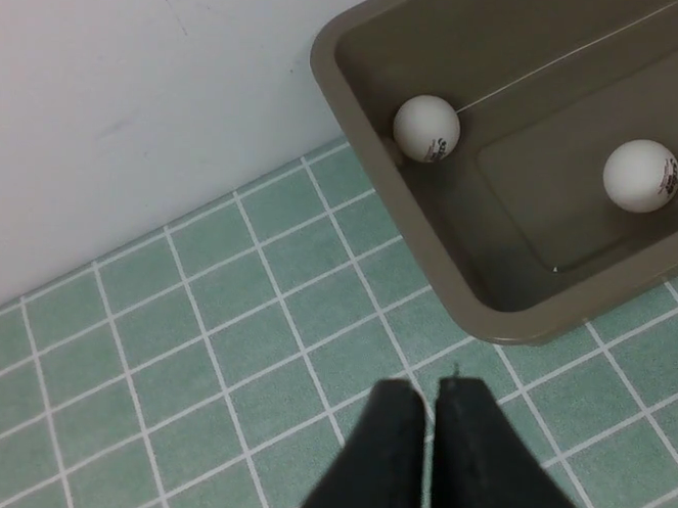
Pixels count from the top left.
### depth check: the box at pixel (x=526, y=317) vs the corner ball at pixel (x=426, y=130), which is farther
corner ball

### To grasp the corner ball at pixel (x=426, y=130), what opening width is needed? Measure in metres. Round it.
0.04

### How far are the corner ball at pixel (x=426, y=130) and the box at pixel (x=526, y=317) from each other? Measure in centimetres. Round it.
17

